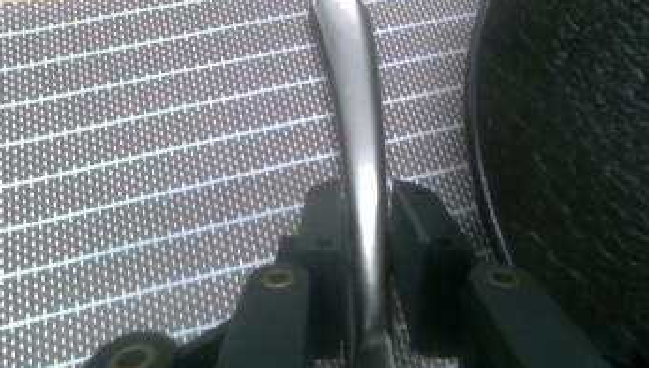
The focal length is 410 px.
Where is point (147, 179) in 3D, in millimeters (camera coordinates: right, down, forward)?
(-50, -1, 115)

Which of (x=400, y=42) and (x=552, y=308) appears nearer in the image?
(x=552, y=308)

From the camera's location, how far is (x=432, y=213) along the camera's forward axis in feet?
0.272

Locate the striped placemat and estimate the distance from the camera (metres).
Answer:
[164, 153], 0.118 metres

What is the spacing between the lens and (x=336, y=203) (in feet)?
0.291

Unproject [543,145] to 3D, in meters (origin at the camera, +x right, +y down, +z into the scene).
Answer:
(0.056, -0.010, 0.103)

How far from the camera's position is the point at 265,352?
2.14 inches

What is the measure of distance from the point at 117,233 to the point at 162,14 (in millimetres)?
72

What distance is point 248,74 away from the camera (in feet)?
0.415

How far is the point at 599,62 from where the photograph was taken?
0.377ft

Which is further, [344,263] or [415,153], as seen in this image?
[415,153]

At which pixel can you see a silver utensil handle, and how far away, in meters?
(349, 77), 0.106 meters

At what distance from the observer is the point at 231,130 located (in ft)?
0.395

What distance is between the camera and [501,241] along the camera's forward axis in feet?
0.298

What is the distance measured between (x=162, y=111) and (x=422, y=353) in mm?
97

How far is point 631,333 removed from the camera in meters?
0.087

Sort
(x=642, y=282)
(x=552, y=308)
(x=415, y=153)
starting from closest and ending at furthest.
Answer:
(x=552, y=308) → (x=642, y=282) → (x=415, y=153)

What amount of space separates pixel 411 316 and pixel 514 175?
0.146 feet

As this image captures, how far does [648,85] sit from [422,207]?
0.084 metres

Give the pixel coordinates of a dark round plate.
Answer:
(606, 106)
